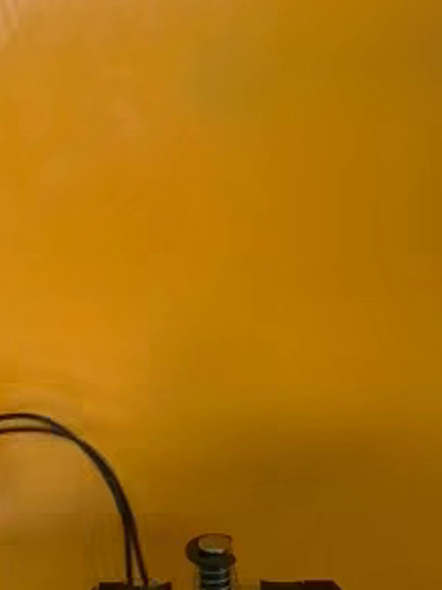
Question: Find the real distance, not the image one, between the spot at column 80, row 430 and the spot at column 102, row 23. Use cm.
Answer: In the real scene, the spot at column 80, row 430 and the spot at column 102, row 23 are separated by 5.6 centimeters, point to point.

Question: Distance between the spot at column 183, row 39 and the spot at column 5, row 159 please
Use cm.
Answer: Between the spot at column 183, row 39 and the spot at column 5, row 159, the distance is 2.7 centimeters.

Question: What is the depth value of the spot at column 82, row 402 in cm?
Answer: From the lens, the spot at column 82, row 402 is about 11.3 centimeters away.

Question: What distance separates the spot at column 183, row 39 from the camera in cm?
Answer: In this image, the depth of the spot at column 183, row 39 is roughly 9.5 centimeters.

Question: Compute the depth of the spot at column 102, row 23 in camera coordinates. Use cm.
Answer: From the look of it, the spot at column 102, row 23 is 9.4 centimeters from the camera.

Question: How far is the spot at column 80, row 430 from where the picture was taken in cm?
Answer: The spot at column 80, row 430 lies at roughly 11.5 centimeters from the camera.

